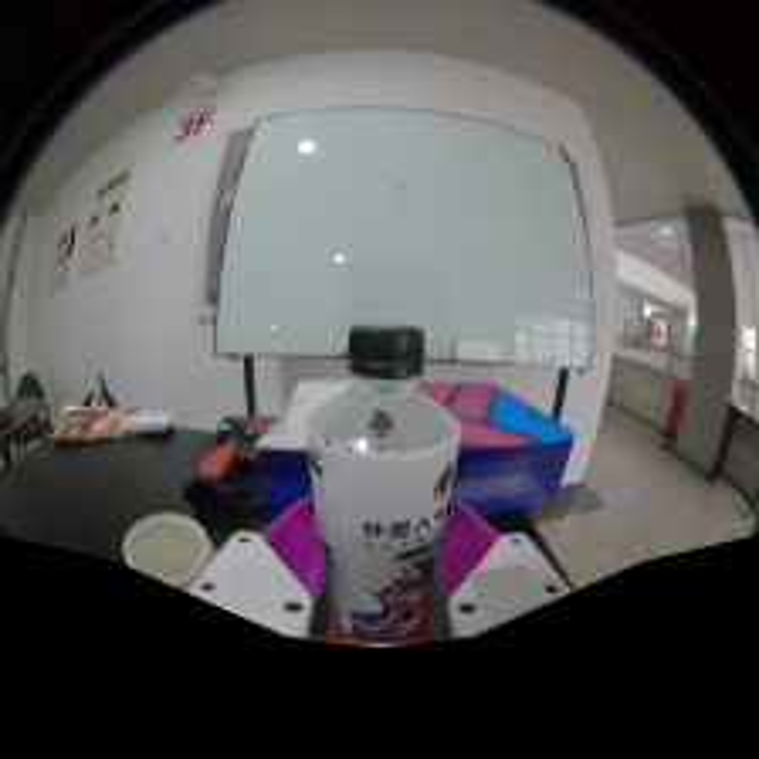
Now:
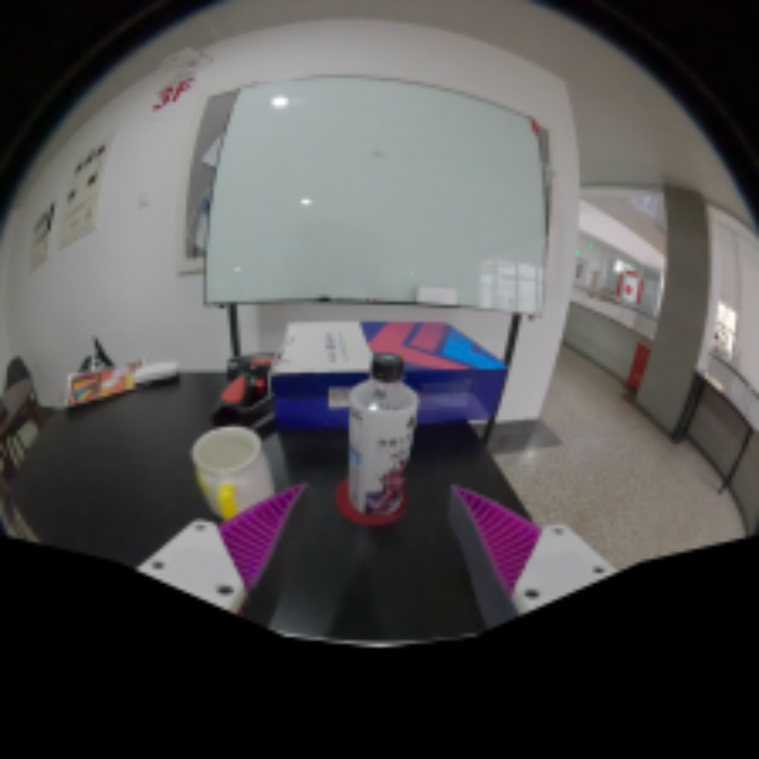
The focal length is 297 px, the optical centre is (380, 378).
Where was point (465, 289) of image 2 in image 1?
[508, 345]
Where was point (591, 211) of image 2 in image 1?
[619, 254]
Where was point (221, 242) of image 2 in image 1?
[235, 286]
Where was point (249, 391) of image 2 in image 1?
[235, 463]
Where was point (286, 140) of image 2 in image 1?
[305, 175]
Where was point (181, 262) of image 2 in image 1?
[200, 308]
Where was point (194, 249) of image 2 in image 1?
[214, 295]
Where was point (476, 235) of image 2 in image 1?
[518, 279]
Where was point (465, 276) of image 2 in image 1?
[510, 327]
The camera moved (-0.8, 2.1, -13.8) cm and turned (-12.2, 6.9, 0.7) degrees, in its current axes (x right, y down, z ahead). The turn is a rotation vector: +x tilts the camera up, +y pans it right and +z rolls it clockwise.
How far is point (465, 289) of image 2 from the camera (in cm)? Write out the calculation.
In image 1: (508, 345)
Lens distortion: too large to triangulate
Depth by eye ≈ 93.9 cm
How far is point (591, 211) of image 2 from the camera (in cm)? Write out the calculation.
In image 1: (619, 254)
Lens distortion: too large to triangulate
Depth by eye ≈ 299.0 cm
